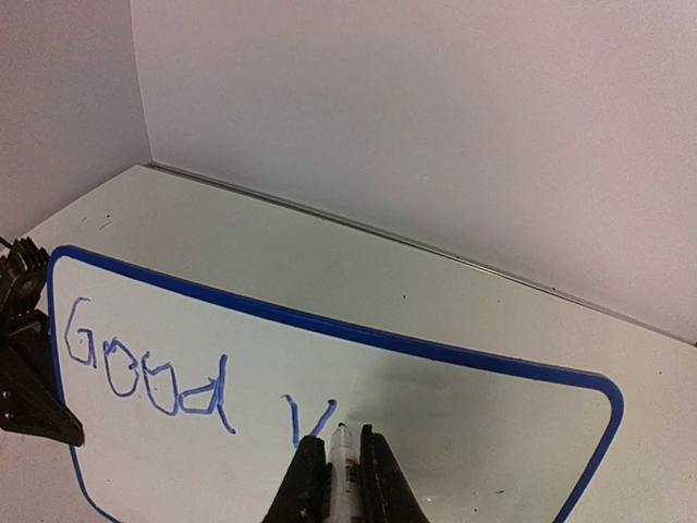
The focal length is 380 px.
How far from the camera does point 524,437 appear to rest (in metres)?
0.124

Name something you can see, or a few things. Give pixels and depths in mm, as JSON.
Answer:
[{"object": "marker", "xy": [342, 452], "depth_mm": 85}]

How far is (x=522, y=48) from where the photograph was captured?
0.338 m

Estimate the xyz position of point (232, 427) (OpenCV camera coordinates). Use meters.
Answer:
(-0.050, 0.077, 0.158)

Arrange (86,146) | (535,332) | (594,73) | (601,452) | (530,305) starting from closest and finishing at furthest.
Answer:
(601,452) → (594,73) → (535,332) → (530,305) → (86,146)

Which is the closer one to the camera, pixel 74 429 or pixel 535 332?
pixel 74 429

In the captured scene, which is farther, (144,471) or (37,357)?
(37,357)

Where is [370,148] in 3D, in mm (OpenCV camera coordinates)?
(42, -159, 509)

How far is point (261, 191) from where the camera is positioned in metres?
0.655

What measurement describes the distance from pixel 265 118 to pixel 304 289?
0.296m

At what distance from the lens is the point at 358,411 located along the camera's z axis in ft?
0.462

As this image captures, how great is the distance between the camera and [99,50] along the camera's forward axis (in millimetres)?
537

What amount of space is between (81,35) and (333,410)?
0.756 meters

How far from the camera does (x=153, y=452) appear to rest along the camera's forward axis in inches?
6.82

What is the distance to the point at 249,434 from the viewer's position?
156mm

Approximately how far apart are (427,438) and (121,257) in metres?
0.501

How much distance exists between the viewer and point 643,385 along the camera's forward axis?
33.0 cm

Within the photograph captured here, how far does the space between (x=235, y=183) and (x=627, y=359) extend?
2.268 feet
